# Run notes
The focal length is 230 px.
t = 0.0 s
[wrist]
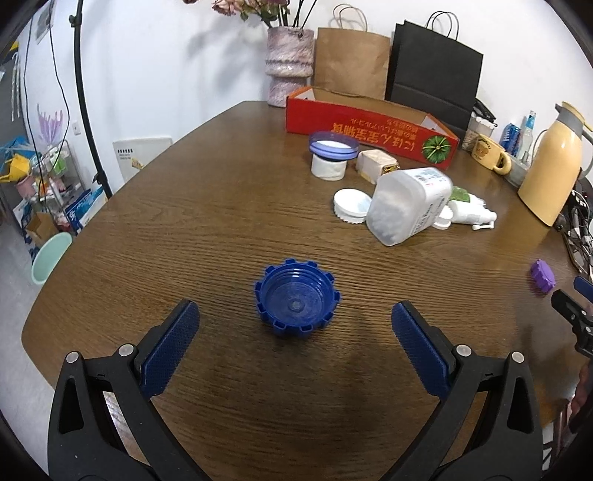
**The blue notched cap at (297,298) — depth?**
Estimated at 150 millimetres.

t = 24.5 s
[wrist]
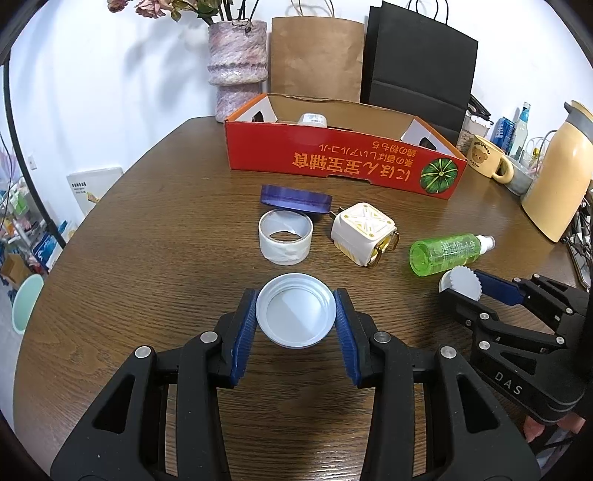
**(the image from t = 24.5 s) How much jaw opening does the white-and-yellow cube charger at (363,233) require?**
51 millimetres

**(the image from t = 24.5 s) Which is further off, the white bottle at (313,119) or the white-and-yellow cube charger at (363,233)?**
The white bottle is deeper.

